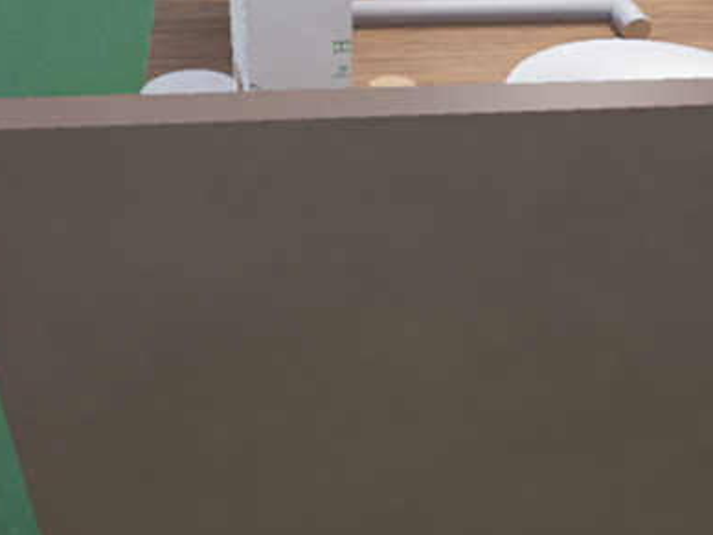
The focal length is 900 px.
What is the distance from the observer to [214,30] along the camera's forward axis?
866 millimetres

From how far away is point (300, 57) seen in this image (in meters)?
0.555

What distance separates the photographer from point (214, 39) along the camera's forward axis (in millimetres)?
850

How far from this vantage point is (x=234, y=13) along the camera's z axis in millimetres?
600

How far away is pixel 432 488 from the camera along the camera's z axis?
41.3cm

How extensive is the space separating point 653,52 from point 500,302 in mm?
549

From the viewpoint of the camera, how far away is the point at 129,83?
98.48 inches

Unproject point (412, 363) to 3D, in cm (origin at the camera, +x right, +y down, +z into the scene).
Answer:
(2.2, 3.8, 36.1)

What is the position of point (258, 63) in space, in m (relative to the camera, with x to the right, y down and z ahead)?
(-0.060, -0.126, 0.551)

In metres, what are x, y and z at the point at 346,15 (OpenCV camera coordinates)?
(-0.006, -0.153, 0.545)

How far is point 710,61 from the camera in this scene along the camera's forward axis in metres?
0.794

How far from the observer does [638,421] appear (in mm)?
401

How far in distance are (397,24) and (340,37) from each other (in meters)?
0.347

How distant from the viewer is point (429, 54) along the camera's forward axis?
838mm
